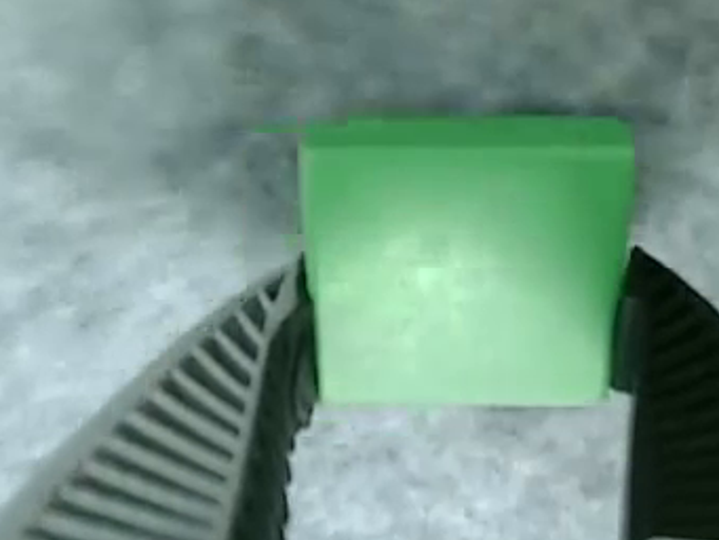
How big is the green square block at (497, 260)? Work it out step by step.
Real size ≈ 3.8 cm
Opposite edges: (306, 260), (625, 260)
Size in pixels = 625 - 306 = 319 px
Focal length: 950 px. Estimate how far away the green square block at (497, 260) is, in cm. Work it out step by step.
Distance = focal length * real size / size in pixels = 950 * 3.8 / 319 = 11.3 cm
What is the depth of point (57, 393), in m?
0.130
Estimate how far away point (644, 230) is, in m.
0.128
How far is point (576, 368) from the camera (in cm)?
11.9
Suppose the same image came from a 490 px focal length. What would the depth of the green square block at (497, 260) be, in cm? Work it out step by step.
Distance = focal length * real size / size in pixels = 490 * 3.8 / 319 = 5.8 cm
